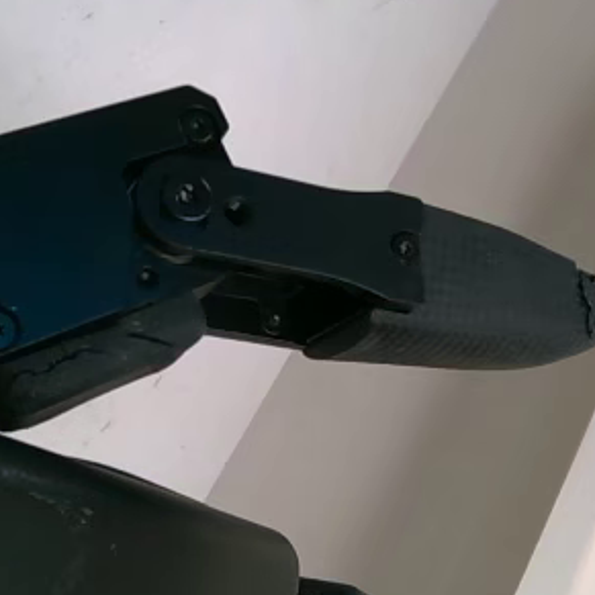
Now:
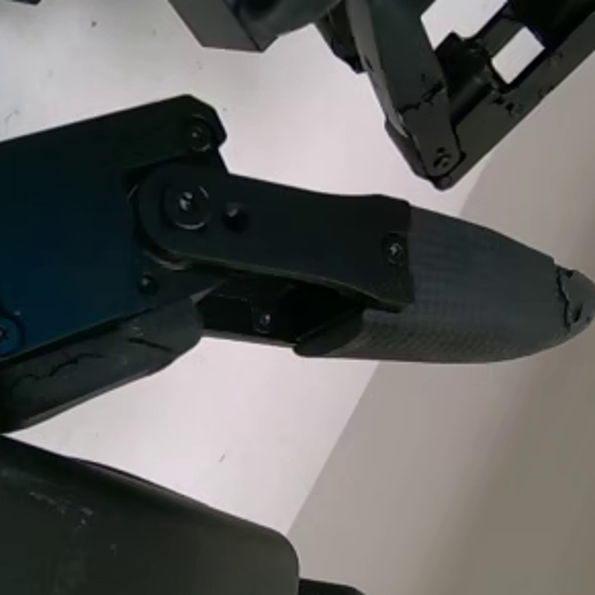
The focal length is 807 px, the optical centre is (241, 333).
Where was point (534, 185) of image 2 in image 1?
[481, 137]
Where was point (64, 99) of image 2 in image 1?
out of view
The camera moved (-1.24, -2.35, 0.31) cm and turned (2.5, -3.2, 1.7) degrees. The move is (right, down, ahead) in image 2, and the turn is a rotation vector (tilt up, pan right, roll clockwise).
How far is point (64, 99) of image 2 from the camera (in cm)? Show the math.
Match in image 1: out of view, so can't triangulate
Depth ≈ 30.3 cm
